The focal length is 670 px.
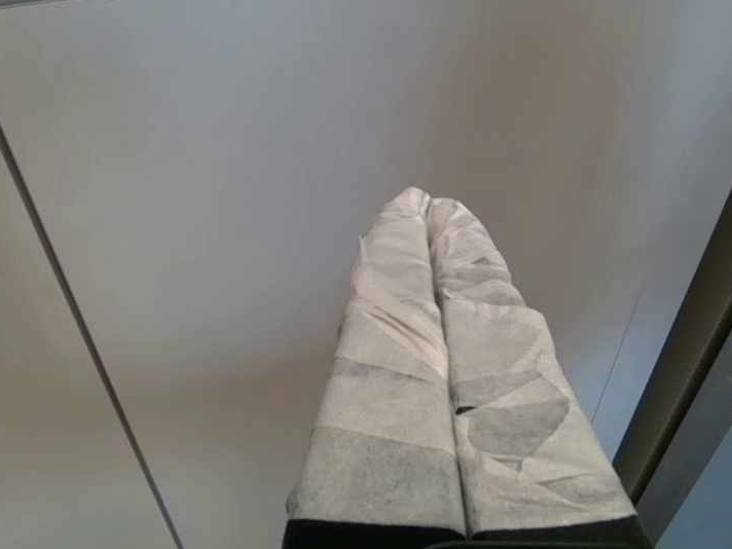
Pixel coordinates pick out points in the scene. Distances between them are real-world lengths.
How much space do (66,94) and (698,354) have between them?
2.125 feet

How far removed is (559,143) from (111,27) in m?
0.279

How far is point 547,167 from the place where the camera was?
44.3cm

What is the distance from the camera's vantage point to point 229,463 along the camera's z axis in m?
0.518

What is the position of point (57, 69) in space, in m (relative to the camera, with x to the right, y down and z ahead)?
(-0.130, -0.086, 0.278)

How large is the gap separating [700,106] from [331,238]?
277 millimetres

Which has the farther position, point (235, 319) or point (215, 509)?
point (215, 509)

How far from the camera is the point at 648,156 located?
1.585 feet

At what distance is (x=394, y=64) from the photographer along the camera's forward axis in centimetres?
34.1

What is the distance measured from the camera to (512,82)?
0.382 meters

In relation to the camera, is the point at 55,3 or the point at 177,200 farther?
the point at 177,200

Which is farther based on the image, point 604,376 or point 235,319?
point 604,376

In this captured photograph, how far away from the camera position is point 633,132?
456 millimetres

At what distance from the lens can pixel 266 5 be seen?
29.5cm

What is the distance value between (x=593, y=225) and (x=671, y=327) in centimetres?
28.3

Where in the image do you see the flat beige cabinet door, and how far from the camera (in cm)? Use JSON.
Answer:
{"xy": [223, 185], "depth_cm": 35.0}

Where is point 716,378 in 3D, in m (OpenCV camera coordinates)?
(0.356, 0.106, 0.694)

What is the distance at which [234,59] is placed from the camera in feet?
1.003
